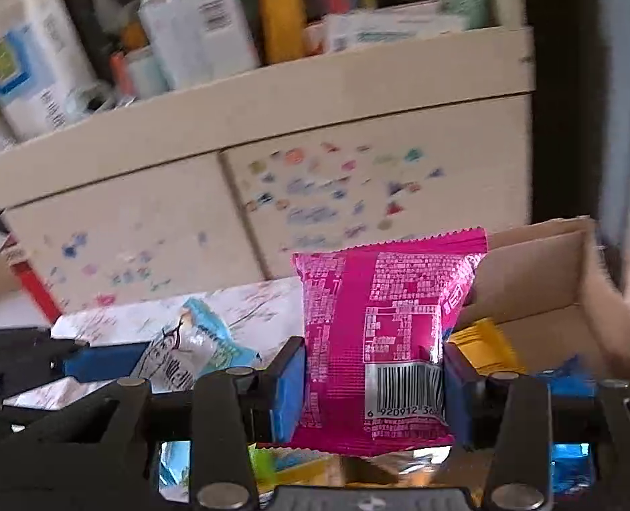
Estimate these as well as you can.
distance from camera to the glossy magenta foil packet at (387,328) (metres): 0.132
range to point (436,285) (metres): 0.137
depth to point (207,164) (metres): 0.420
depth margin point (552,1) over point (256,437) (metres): 0.297
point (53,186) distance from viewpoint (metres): 0.434
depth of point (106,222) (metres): 0.459
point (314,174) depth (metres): 0.424
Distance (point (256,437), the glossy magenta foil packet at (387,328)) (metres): 0.050
